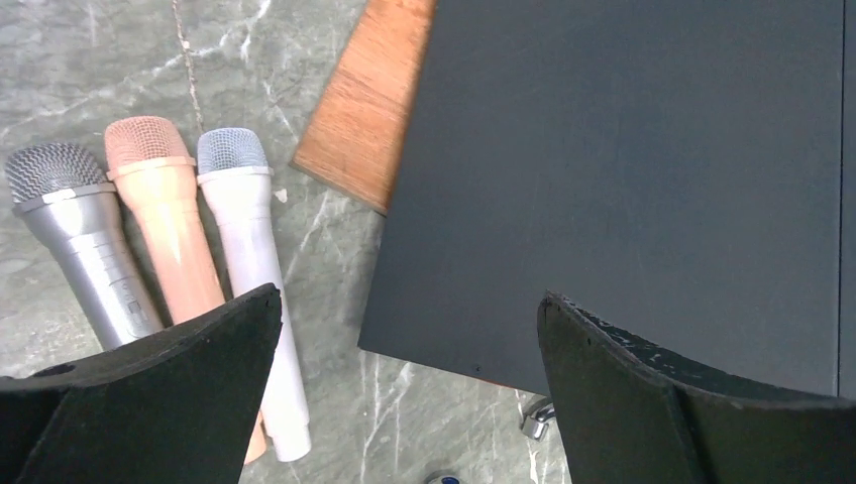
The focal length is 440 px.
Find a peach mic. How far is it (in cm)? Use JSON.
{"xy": [149, 161], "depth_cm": 25.5}
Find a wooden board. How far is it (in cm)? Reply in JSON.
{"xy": [348, 150], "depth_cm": 35.6}
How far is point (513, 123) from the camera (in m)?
0.311
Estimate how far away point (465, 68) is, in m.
0.348
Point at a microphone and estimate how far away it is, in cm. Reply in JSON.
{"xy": [236, 173], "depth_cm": 27.9}
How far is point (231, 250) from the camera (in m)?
0.290
